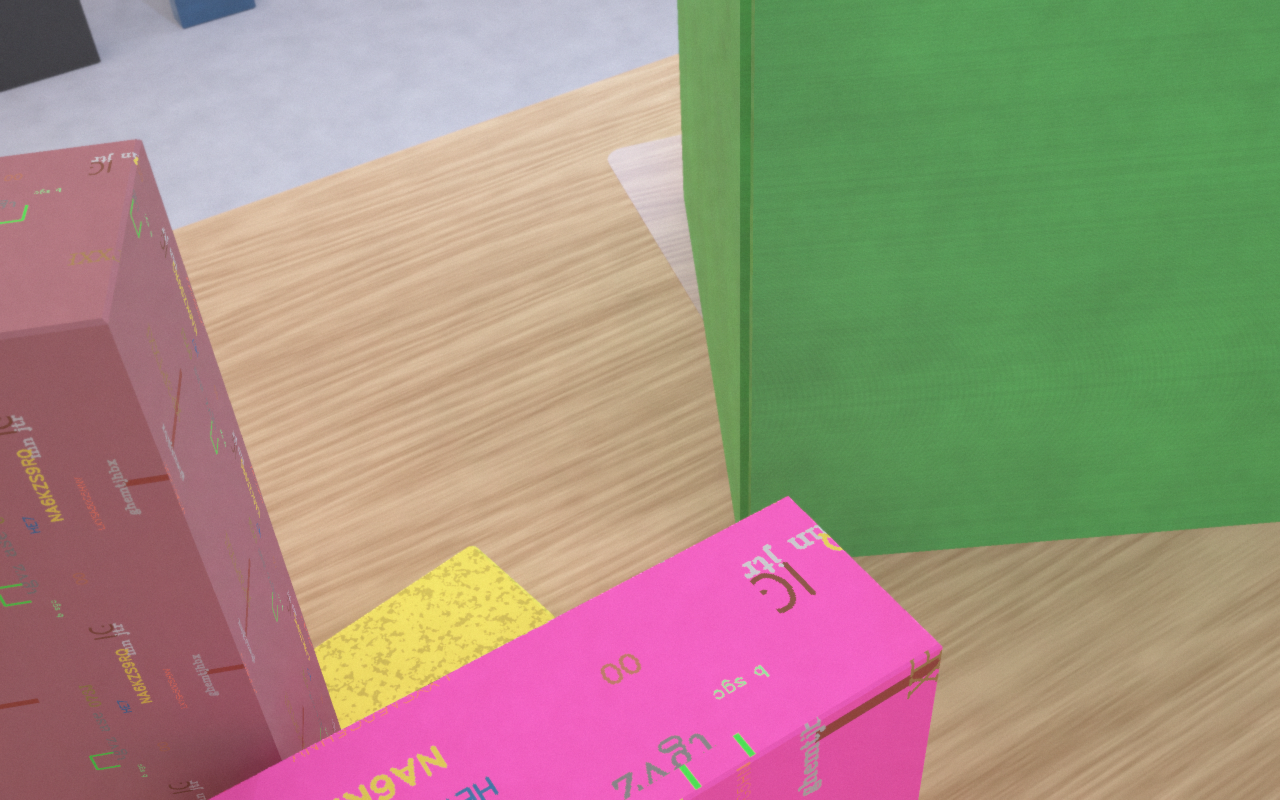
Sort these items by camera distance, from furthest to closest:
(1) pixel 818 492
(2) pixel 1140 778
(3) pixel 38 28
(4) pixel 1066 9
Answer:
(3) pixel 38 28 → (1) pixel 818 492 → (2) pixel 1140 778 → (4) pixel 1066 9

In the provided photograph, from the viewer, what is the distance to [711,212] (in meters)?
0.589

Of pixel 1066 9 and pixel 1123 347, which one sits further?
pixel 1123 347

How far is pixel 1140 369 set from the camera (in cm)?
51.6

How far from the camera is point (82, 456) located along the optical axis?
0.768 feet

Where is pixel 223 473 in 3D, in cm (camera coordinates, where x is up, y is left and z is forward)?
(-1.5, 8.6, 28.5)

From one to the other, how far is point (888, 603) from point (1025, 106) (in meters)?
0.199

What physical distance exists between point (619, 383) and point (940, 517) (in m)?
0.177

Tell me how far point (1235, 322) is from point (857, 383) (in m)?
0.139

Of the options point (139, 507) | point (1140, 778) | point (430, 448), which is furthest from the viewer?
point (430, 448)

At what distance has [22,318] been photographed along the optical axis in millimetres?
218

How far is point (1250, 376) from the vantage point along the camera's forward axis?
0.522m

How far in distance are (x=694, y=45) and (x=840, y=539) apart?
0.742 ft

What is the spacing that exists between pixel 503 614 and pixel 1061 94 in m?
0.273

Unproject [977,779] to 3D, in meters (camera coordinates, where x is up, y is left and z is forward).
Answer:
(-0.137, -0.122, 0.497)

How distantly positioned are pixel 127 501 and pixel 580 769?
105 mm

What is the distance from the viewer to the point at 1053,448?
0.542m

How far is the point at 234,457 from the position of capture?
29.9 cm

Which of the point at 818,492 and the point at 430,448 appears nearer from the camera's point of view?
the point at 818,492

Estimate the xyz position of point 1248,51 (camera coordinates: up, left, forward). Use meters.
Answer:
(0.109, -0.190, 0.428)

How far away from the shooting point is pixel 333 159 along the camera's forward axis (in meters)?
2.030

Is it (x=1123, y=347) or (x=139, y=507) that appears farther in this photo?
(x=1123, y=347)

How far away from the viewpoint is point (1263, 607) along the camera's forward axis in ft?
1.798
